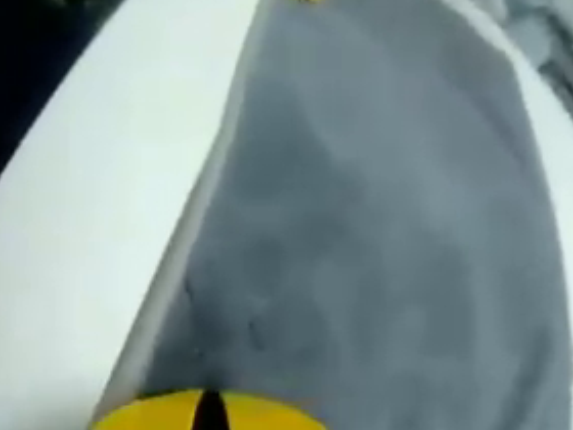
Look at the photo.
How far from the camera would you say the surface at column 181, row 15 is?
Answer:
Measured from the camera, the surface at column 181, row 15 is 177 millimeters away.
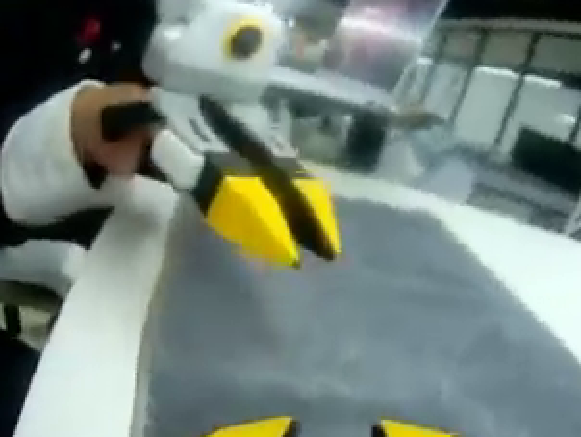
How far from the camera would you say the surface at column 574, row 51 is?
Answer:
Measured from the camera, the surface at column 574, row 51 is 3254 millimeters away.
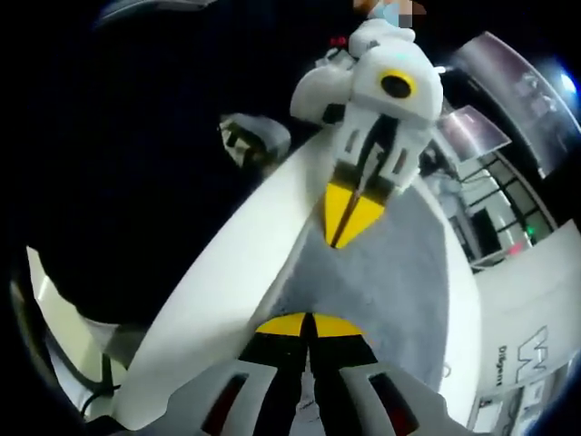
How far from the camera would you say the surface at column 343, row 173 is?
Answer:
Measured from the camera, the surface at column 343, row 173 is 153 millimeters away.
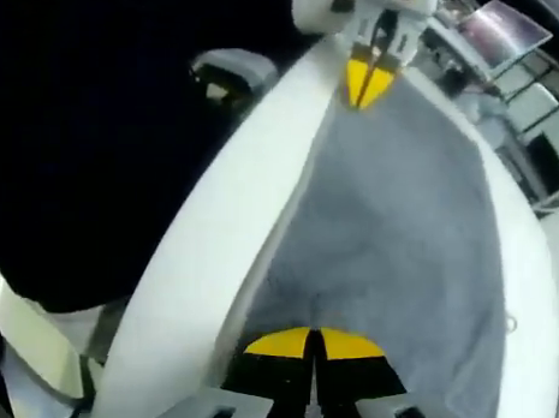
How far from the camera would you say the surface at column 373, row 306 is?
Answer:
Measured from the camera, the surface at column 373, row 306 is 146 millimeters away.
